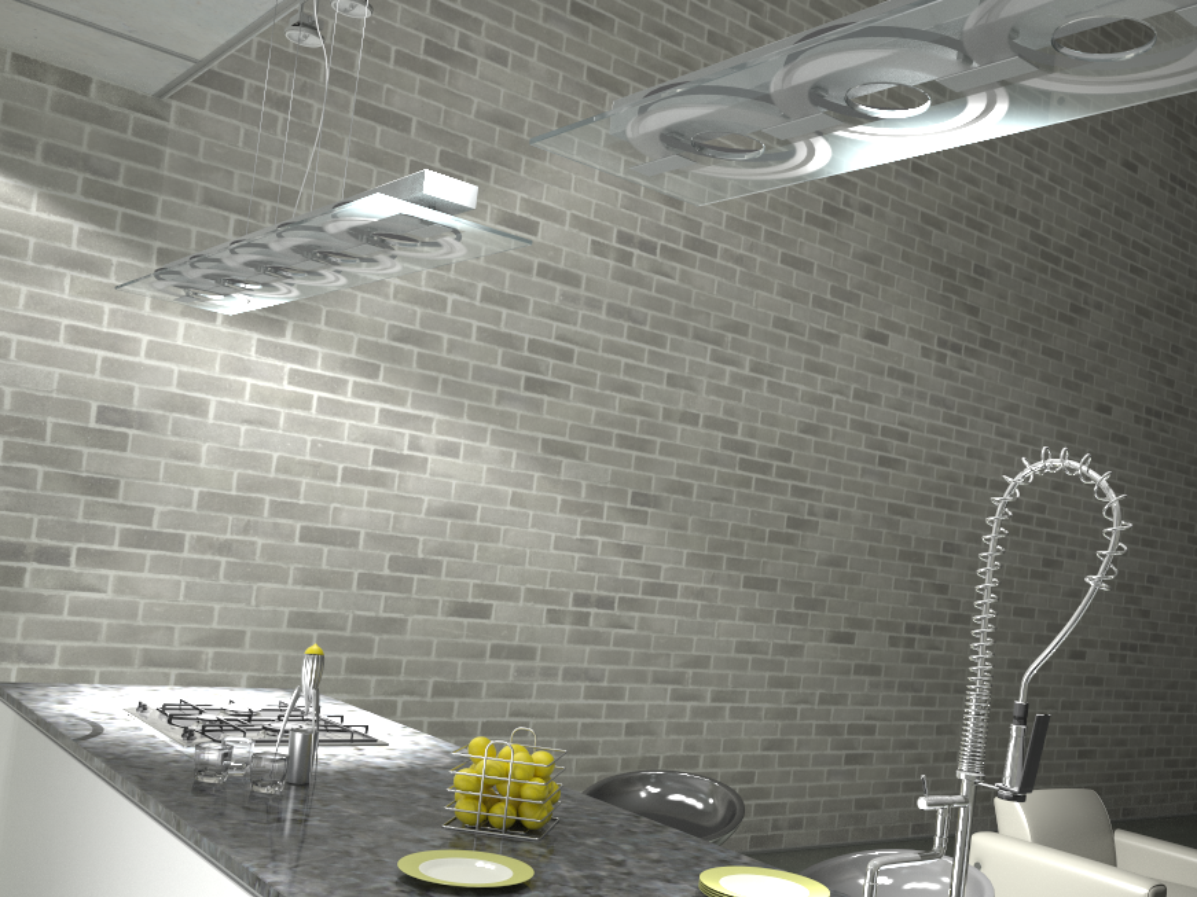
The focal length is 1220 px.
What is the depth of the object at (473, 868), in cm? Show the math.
Opposite edges: (397, 865), (533, 871)
Physical size: about 21.8 cm
Size in pixels = sqrt((533 - 397)^2 + (871 - 865)^2) = 136 px
Depth = focal length * physical size / size in pixels = 1220 * 21.8 / 136 = 195.6 cm
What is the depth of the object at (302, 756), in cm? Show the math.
Opposite edges: (303, 727), (299, 786)
Physical size: about 12.2 cm
Size in pixels = sqrt((303 - 299)^2 + (786 - 727)^2) = 59 px
Depth = focal length * physical size / size in pixels = 1220 * 12.2 / 59 = 252.3 cm
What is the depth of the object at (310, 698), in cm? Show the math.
Opposite edges: (311, 645), (296, 785)
Physical size: about 29.1 cm
Size in pixels = sqrt((311 - 296)^2 + (785 - 645)^2) = 141 px
Depth = focal length * physical size / size in pixels = 1220 * 29.1 / 141 = 251.8 cm
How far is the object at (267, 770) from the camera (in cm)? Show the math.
Opposite edges: (267, 751), (267, 794)
Physical size: about 8.6 cm
Size in pixels = 794 - 751 = 43 px
Depth = focal length * physical size / size in pixels = 1220 * 8.6 / 43 = 244.0 cm
